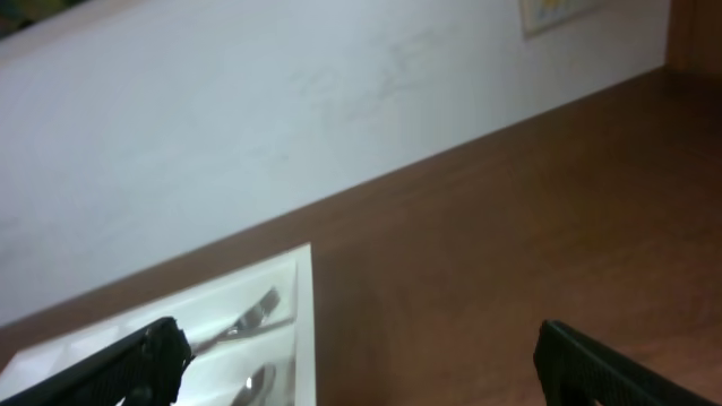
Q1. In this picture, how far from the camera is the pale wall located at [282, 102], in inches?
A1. 21.9in.

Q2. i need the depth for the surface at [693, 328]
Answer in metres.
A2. 0.278m.

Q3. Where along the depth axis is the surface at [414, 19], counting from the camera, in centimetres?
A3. 52.3cm.

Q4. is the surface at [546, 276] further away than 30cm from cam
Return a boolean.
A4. True

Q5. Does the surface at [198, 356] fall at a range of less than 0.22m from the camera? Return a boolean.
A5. False

